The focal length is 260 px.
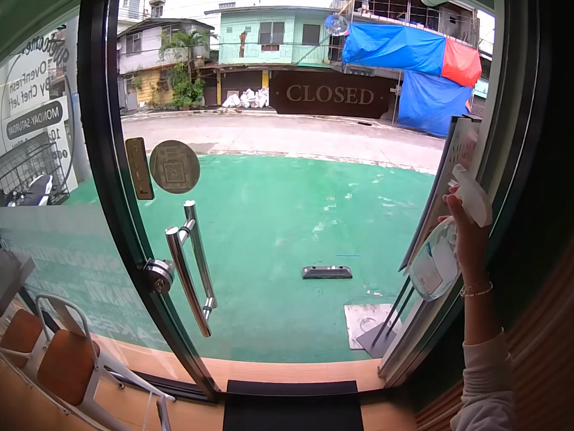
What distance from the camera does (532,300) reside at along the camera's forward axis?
494mm

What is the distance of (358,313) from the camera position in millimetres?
1982

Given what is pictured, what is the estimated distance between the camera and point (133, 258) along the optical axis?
0.607m

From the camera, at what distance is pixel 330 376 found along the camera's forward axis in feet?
4.611

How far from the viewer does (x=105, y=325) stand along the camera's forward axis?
0.916 m

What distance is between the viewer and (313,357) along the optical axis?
62.76 inches

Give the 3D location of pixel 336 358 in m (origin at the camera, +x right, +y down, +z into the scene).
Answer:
(0.334, 0.997, 1.593)

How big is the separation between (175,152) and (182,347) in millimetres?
773

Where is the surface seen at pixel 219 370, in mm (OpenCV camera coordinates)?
(-431, 941, 1351)

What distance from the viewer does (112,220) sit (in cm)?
53.8

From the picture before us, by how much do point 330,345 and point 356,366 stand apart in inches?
12.45

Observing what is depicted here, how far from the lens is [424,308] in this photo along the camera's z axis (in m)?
1.019

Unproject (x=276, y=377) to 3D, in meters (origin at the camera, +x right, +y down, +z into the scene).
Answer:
(-0.083, 0.999, 1.386)

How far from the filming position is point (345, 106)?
42.6 cm
